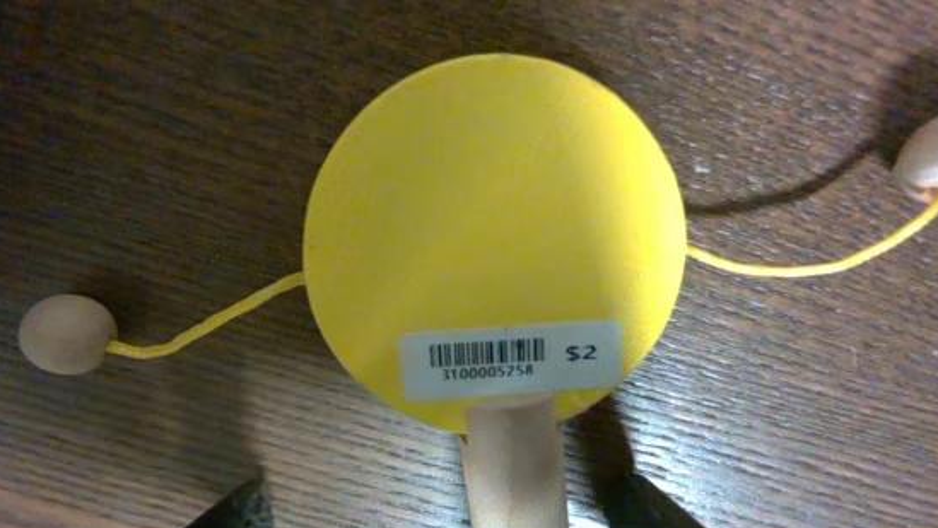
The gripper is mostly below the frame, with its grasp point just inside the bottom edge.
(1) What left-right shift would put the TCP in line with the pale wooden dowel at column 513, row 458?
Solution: 1.2 centimetres to the right
